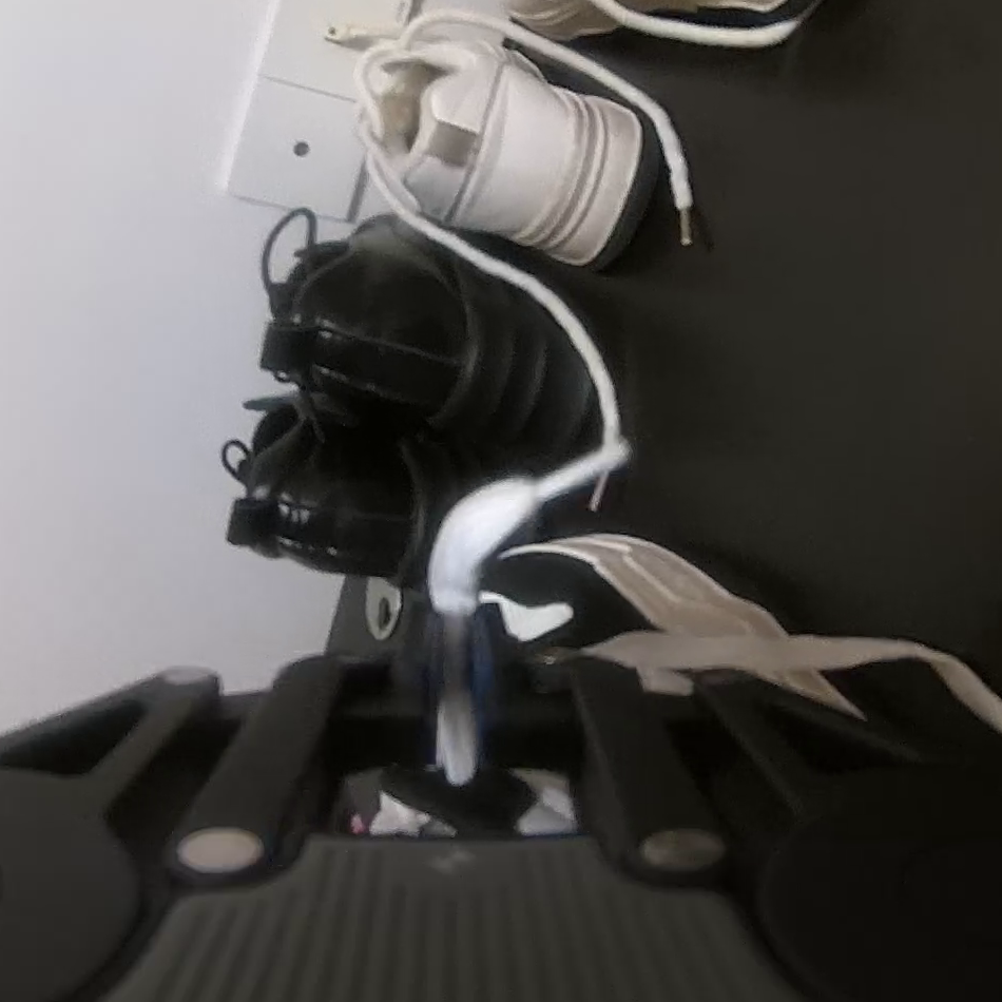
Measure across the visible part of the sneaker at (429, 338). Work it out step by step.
True span ~ 8.6 cm
Opposite edges: (388, 425), (466, 264)
Span in the image = sqrt((466 - 388)**2 + (425 - 264)**2) = 179 px
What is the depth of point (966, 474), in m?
0.18
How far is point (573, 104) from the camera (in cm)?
32.0
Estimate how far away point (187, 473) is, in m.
0.57
